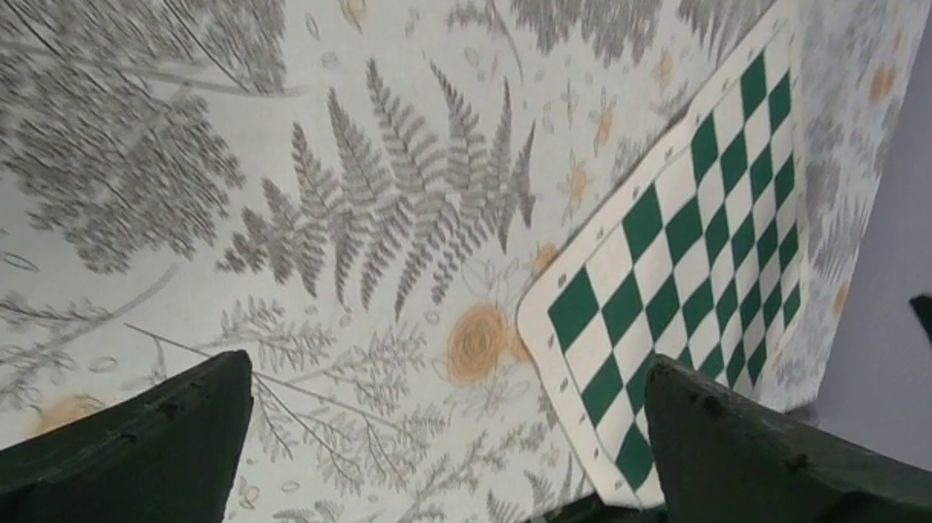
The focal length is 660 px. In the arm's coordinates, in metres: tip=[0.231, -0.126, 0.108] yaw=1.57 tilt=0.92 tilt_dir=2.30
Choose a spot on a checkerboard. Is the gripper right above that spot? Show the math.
Checkerboard: pixel (675, 280)
Going straight down, the gripper lands at: (235, 270)
Gap right in the picture ≈ 0.304 m
Gap up in the picture ≈ -0.072 m
Picture right, in the arm's axes = (cos(yaw), sin(yaw)) = (cos(1.57), sin(1.57)) = (0.001, 1.000)
Picture up, in the arm's axes = (-sin(yaw), cos(yaw)) = (-1.000, 0.001)
Move = gap right × picture right + gap up × picture up = 0.304 × (0.001, 1.000) + (-0.072) × (-1.000, 0.001) = (0.072, 0.304) m
New position = tip + move = (0.231, -0.126) + (0.072, 0.304) = (0.303, 0.178) m
Length of the move = √(0.072² + 0.304²) = 0.312 m
Lined up (within 0.02 m)? 0.312 ≥ 0.02, so no
